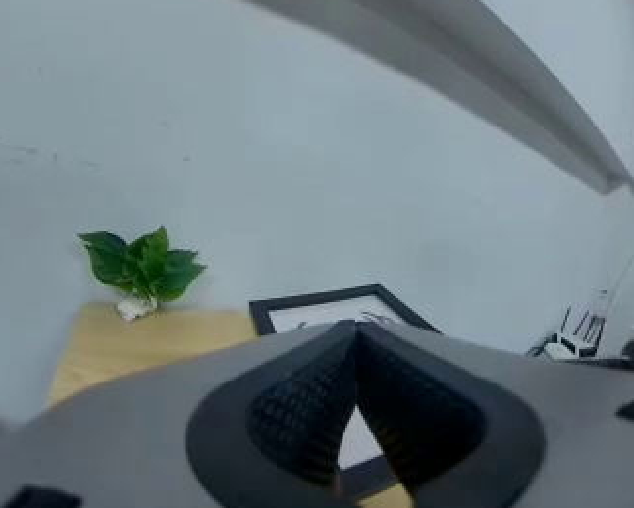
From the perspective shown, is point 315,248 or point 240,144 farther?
point 315,248

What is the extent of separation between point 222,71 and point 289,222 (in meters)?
0.325

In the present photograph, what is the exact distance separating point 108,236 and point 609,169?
2.317m

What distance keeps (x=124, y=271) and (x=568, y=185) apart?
1.669 m

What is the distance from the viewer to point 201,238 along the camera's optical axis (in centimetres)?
57.0

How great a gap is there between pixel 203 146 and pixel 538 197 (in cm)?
121.9

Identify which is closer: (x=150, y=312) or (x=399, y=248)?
(x=150, y=312)

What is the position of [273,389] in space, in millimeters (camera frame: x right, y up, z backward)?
(-12, -36, -79)

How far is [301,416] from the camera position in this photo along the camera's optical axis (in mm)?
89

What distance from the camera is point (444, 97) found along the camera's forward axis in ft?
2.100

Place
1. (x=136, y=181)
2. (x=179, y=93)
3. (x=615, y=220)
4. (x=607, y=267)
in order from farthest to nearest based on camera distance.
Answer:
(x=607, y=267), (x=615, y=220), (x=136, y=181), (x=179, y=93)

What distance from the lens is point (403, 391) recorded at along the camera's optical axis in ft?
0.295

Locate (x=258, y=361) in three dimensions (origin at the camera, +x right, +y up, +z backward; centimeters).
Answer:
(-1.8, -3.2, -9.0)

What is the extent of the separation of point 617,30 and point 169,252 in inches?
72.76

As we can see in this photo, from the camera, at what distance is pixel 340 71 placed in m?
0.524

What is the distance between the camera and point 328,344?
0.333ft

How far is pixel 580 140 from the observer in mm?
981

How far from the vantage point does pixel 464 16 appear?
46.5cm

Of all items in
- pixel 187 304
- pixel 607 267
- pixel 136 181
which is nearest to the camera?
pixel 136 181

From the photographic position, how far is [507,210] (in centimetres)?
92.8

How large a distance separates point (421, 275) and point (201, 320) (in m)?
0.593

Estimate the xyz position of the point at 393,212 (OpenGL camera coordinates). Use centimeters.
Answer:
(19.1, 9.9, -72.0)

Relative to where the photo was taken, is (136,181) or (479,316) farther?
(479,316)
